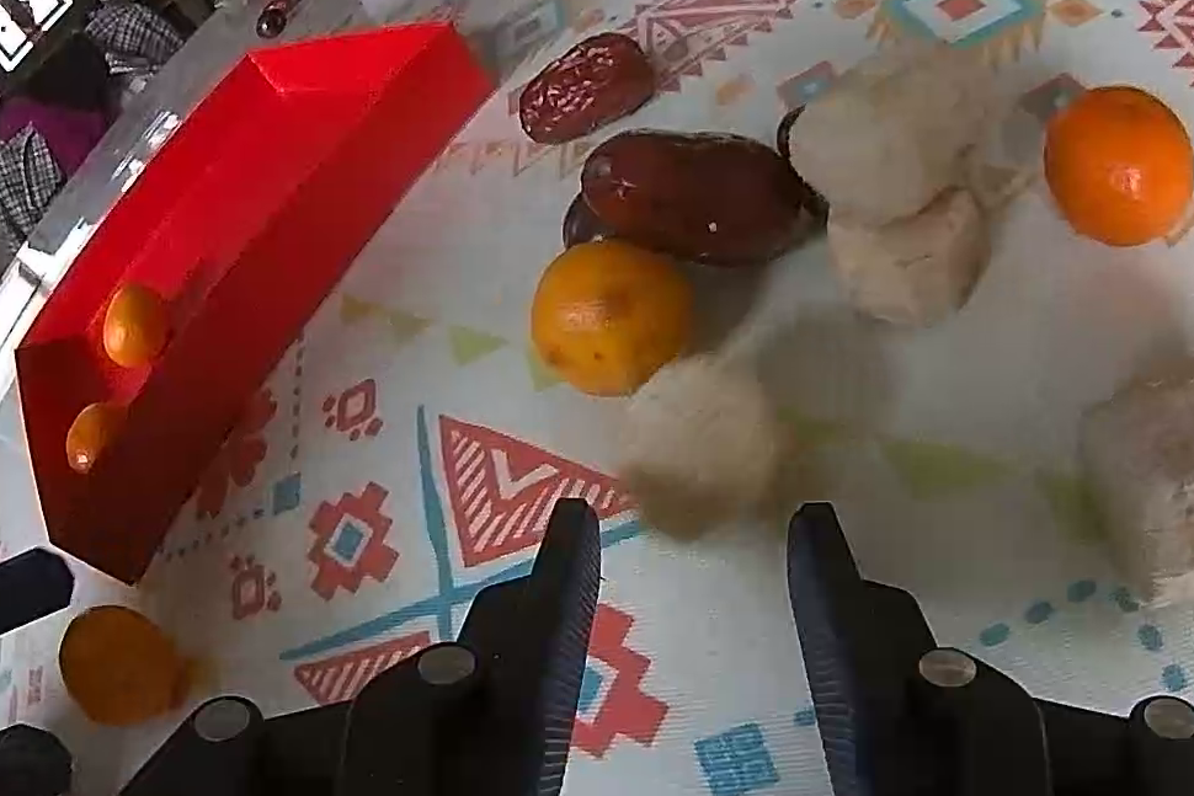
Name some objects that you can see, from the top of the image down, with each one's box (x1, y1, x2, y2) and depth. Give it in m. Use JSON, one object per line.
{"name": "red box", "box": [16, 23, 494, 582], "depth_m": 0.310}
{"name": "dried red date", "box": [519, 33, 655, 144], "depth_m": 0.214}
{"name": "beige root chunk", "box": [788, 46, 990, 225], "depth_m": 0.124}
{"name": "dried red date", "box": [581, 130, 814, 266], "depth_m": 0.145}
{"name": "beige root chunk", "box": [827, 187, 990, 325], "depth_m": 0.134}
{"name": "small orange fruit", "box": [531, 240, 692, 396], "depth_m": 0.141}
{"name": "small orange fruit", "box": [102, 283, 171, 369], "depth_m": 0.252}
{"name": "beige root chunk", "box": [617, 356, 784, 538], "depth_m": 0.120}
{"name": "small orange fruit", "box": [65, 401, 124, 474], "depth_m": 0.213}
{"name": "small orange fruit", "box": [58, 604, 193, 726], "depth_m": 0.148}

